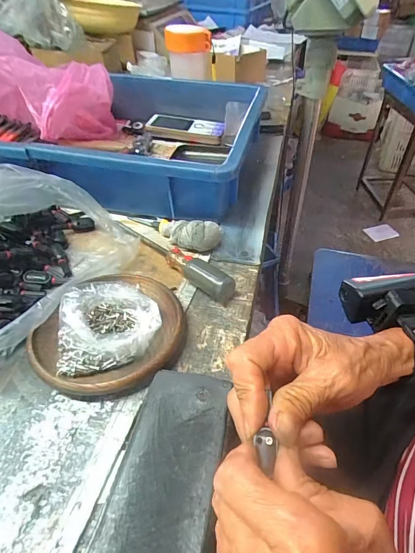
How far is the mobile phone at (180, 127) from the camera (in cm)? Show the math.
Edge pixels: (145, 124), (222, 135)
Real span parallel to the image plane ≈ 12.4 cm
Span in pixels = √((222 − 145)² + (135 − 124)²) = 78 px
Focal length ≈ 350 px
Depth = focal length × real span ÷ span in pixels = 350 × 12.4 ÷ 78 = 55.6 cm
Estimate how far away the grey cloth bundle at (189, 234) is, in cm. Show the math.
Edge pixels: (157, 230), (222, 231)
Real span parallel to the image plane ≈ 6.8 cm
Span in pixels = √((222 − 157)² + (231 − 230)²) = 65 px
Depth = focal length × real span ÷ span in pixels = 350 × 6.8 ÷ 65 = 36.6 cm
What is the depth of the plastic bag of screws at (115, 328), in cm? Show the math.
Edge pixels: (58, 326), (161, 326)
Real span parallel to the image plane ≈ 8.2 cm
Span in pixels = 161 − 58 = 103 px
Depth = focal length × real span ÷ span in pixels = 350 × 8.2 ÷ 103 = 27.9 cm
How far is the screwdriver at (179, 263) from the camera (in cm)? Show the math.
Edge pixels: (121, 222), (232, 299)
Real span parallel to the image plane ≈ 13.8 cm
Span in pixels = √((232 − 121)² + (299 − 222)²) = 135 px
Depth = focal length × real span ÷ span in pixels = 350 × 13.8 ÷ 135 = 35.8 cm
